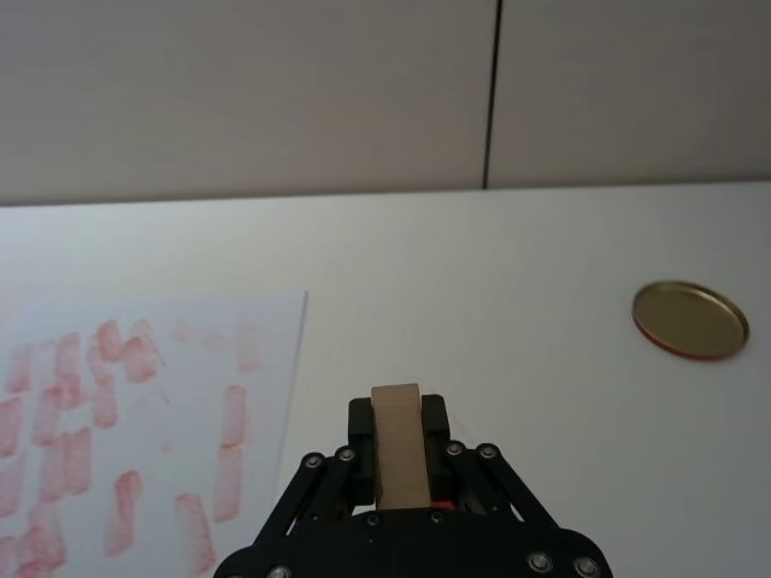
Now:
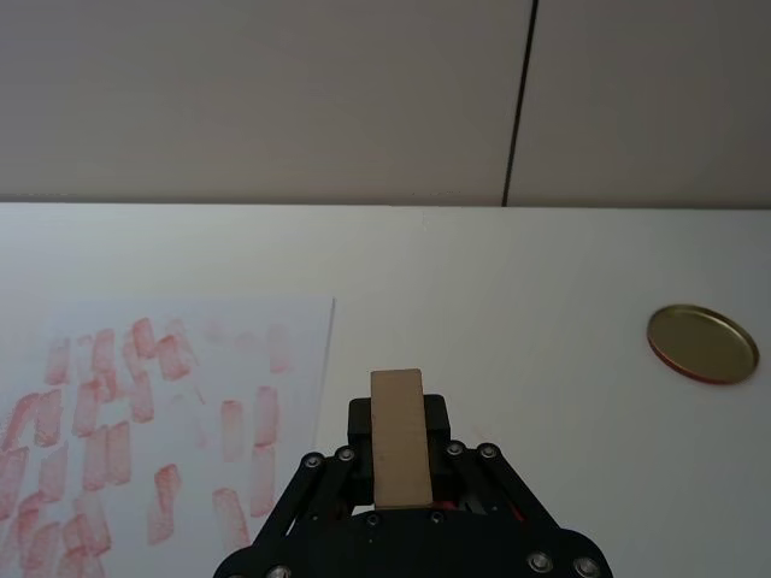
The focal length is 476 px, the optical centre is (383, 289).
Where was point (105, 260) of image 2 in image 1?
[72, 264]
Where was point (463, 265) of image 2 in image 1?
[440, 251]
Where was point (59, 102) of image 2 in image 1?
[17, 103]
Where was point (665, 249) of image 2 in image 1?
[651, 226]
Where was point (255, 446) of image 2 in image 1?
[222, 447]
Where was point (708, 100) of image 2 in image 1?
[688, 68]
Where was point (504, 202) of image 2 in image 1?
[484, 184]
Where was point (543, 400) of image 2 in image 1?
[524, 386]
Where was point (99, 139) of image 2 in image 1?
[62, 140]
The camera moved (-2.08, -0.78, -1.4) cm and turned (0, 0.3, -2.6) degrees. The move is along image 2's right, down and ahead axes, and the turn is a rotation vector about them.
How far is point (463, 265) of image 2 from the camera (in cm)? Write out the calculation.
Match in image 1: (440, 251)
Lens distortion: small
With the camera's turn undone = (440, 251) rotated by (0, -0.3, 2.6) degrees = (439, 254)
Shift in x = 439 − 463 = -24 px
Pixels from centre = 439 − 383 = 56 px
Depth = (focal length × move right − pixels from centre × move ahead) ÷ shift = (476 × (-2.08) − 56 × (-1.4)) ÷ (-24) = (-990.08 − (-78.4)) ÷ (-24) = -911.68 ÷ (-24) = 38.0 cm
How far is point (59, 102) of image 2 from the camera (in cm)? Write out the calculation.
Match in image 1: (17, 103)
Lens distortion: small
With the camera's turn undone = (17, 103) rotated by (0, -0.3, 2.6) degrees = (22, 86)
Shift in x = 22 − 59 = -37 px
Pixels from centre = 22 − 383 = -361 px
Depth = (focal length × move right − pixels from centre × move ahead) ÷ shift = (476 × (-2.08) − (-361) × (-1.4)) ÷ (-37) = (-990.08 − 505.4) ÷ (-37) = -1495.48 ÷ (-37) = 40.4 cm
